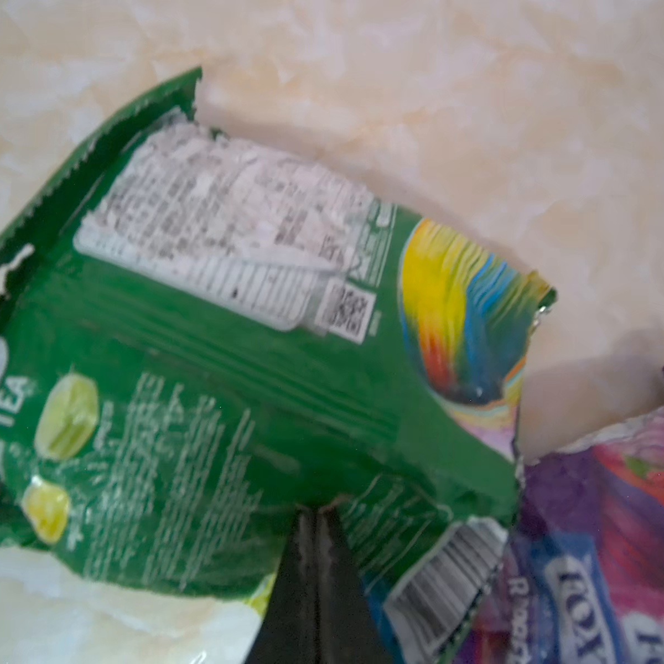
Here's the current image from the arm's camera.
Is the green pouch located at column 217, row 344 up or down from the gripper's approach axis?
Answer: Up
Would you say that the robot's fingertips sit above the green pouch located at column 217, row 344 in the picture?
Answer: No
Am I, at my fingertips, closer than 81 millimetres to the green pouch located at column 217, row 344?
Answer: Yes
